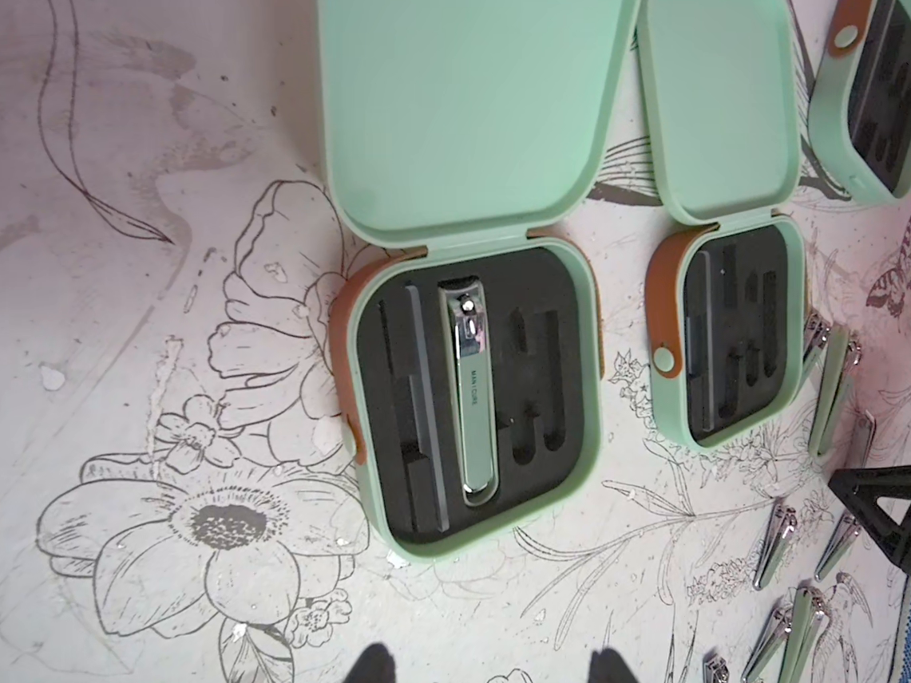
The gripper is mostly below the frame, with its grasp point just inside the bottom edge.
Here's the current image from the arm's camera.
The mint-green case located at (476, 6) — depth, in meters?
0.154 m
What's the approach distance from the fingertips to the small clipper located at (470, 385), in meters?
0.119 m
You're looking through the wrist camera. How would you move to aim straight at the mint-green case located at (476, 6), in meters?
Left: 0.005 m, up: 0.107 m
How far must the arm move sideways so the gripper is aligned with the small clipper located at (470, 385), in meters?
Left: 0.010 m
